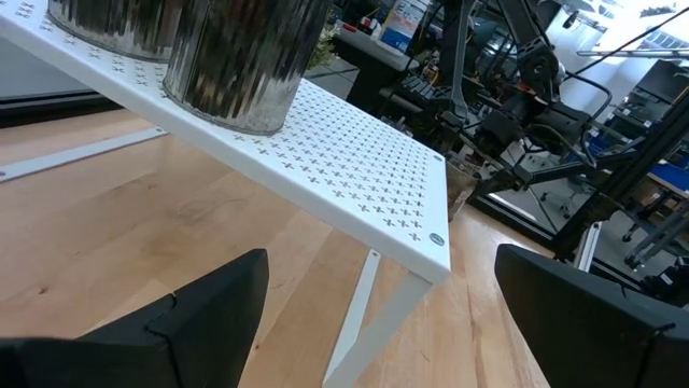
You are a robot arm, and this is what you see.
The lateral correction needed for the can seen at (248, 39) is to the left.
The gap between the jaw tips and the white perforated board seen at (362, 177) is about 12.5 cm.
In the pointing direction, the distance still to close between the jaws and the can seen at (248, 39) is 9.8 cm.
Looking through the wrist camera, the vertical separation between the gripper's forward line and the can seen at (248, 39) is 7.1 cm up.
